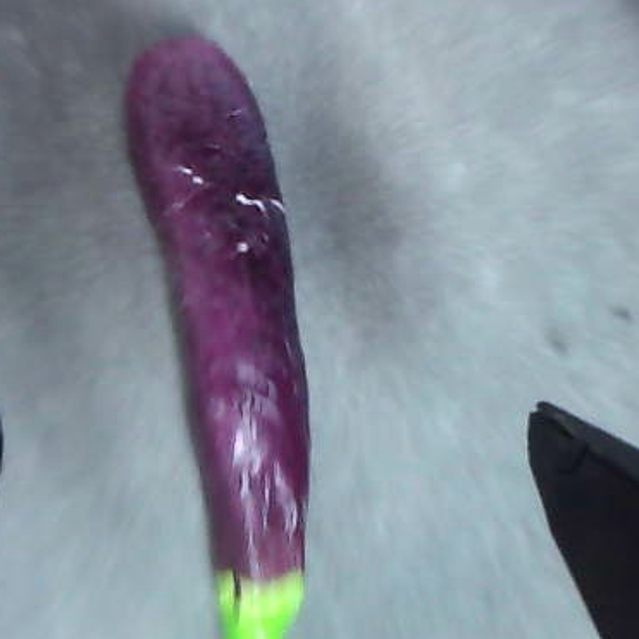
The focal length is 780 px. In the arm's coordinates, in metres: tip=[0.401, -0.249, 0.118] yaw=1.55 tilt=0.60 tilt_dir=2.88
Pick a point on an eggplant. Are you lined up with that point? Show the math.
Eggplant: at (198, 152)
Where the gripper would land if lowered vertically: (220, 441)
Error right in the image: about -0.008 m
Error up in the image: about 0.078 m
Image right, in the arm's axes = (cos(yaw), sin(yaw)) = (cos(1.55), sin(1.55)) = (0.021, 1.000)
Image up, in the arm's axes = (-sin(yaw), cos(yaw)) = (-1.000, 0.021)
Move = error right * image right + error up * image up = -0.008 * (0.021, 1.000) + 0.078 * (-1.000, 0.021) = (-0.078, -0.006) m
New position = tip + move = (0.401, -0.249) + (-0.078, -0.006) = (0.323, -0.255) m
Length of the move = sqrt((-0.078)^2 + (-0.006)^2) = 0.078 m
Lined up (within 0.02 m)? 0.078 >= 0.02, so no
